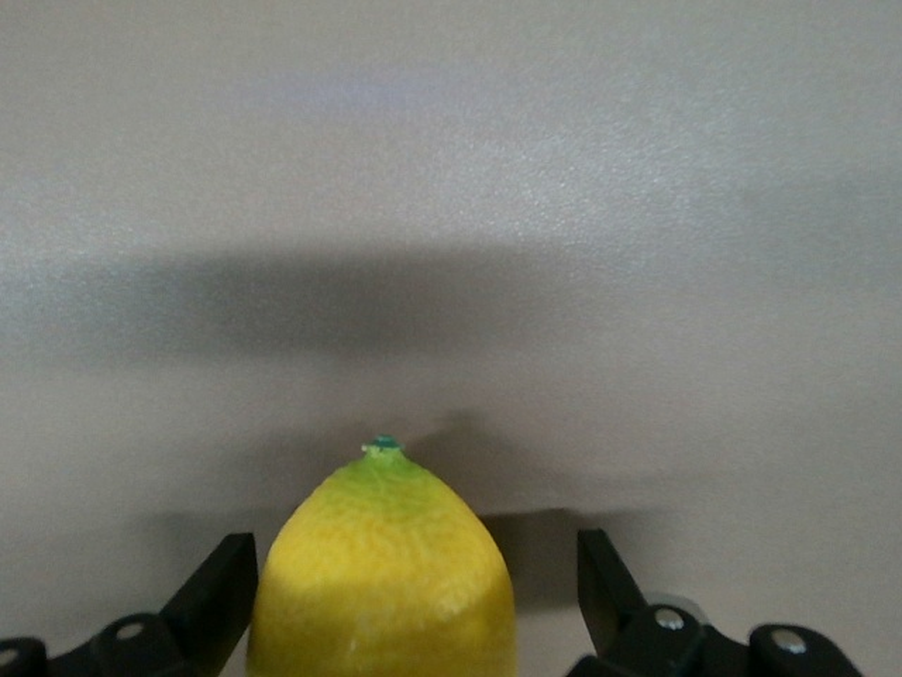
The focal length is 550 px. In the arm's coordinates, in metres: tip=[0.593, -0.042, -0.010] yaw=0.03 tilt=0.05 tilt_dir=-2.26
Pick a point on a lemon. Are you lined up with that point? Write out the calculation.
Lemon: pixel (382, 578)
Where the gripper would land: (418, 539)
Offset right in the image ≈ -0.001 m
Offset up in the image ≈ 0.022 m, ignoring height (the point only appears below the landing spot because of the viewpoint)
Image right, in the arm's axes = (cos(yaw), sin(yaw)) = (cos(0.03), sin(0.03)) = (1.000, 0.030)
Image up, in the arm's axes = (-sin(yaw), cos(yaw)) = (-0.030, 1.000)
Move = offset right × image right + offset up × image up = -0.001 × (1.000, 0.030) + 0.022 × (-0.030, 1.000) = (-0.002, 0.022) m
Goal = tip + move = (0.593, -0.042) + (-0.002, 0.022) = (0.591, -0.020) m
Length of the move = √((-0.002)² + 0.022²) = 0.022 m
Lined up (within 0.02 m)? 0.022 ≥ 0.02, so no
